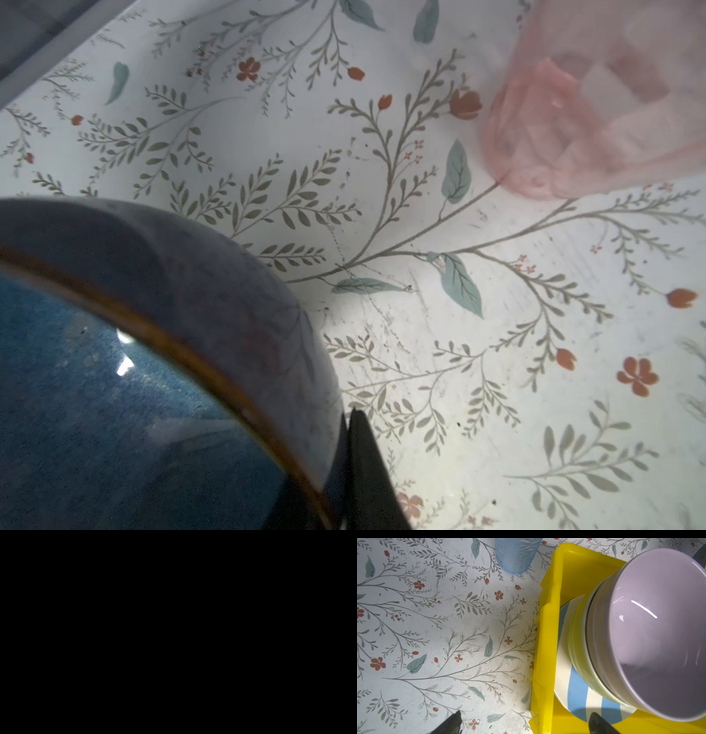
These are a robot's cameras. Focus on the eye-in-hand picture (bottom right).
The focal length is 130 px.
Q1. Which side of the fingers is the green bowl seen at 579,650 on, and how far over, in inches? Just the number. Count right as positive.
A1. 2.5

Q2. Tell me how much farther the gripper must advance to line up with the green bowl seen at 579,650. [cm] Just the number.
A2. 6.7

